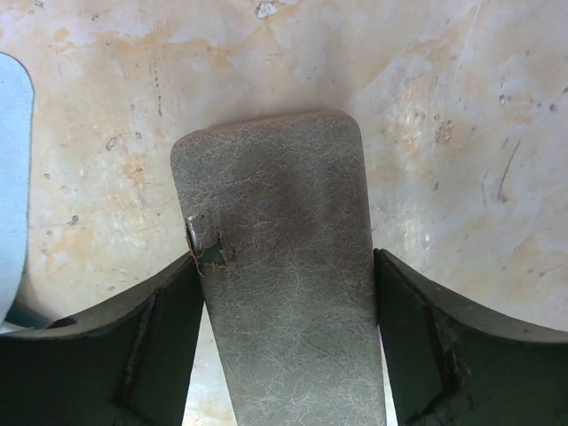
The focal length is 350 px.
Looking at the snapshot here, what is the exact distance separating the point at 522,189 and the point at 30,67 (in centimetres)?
21.5

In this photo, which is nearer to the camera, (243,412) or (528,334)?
(528,334)

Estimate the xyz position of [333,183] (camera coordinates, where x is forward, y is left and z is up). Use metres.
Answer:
(0.117, -0.015, 0.010)

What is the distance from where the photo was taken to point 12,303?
0.565 feet

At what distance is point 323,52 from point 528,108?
8.7cm

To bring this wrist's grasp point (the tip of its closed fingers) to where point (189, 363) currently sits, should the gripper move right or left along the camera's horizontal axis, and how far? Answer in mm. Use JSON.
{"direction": "left", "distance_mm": 36}

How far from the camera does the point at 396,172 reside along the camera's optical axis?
150 mm

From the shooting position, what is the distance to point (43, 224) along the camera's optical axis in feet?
0.535

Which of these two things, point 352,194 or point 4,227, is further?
point 4,227

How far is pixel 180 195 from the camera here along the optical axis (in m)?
0.119

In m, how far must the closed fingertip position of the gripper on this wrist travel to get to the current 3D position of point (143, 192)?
0.073

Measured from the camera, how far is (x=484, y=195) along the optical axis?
0.496 ft

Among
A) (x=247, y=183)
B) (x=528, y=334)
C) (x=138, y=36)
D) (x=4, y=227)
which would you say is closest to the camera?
(x=528, y=334)

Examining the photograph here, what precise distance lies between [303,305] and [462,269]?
0.275 ft

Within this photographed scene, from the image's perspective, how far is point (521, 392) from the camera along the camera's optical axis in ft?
0.185

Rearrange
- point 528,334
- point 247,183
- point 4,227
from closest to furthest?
point 528,334
point 247,183
point 4,227

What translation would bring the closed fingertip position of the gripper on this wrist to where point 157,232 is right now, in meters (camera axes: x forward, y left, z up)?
(0.013, 0.062, 0.010)

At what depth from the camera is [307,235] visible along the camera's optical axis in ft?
0.400

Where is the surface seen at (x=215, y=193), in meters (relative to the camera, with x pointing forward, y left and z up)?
(0.118, 0.025, 0.007)

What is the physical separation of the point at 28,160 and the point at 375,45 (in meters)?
0.158

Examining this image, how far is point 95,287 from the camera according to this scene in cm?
17.2

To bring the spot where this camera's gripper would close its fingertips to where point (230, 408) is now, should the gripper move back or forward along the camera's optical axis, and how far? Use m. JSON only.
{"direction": "forward", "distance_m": 0.042}

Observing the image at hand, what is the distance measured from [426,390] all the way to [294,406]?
0.219 feet

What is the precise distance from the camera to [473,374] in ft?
0.218

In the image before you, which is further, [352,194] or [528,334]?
[352,194]

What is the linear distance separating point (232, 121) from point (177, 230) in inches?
2.22

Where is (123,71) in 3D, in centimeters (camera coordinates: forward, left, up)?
(14.2, 6.8, 5.9)
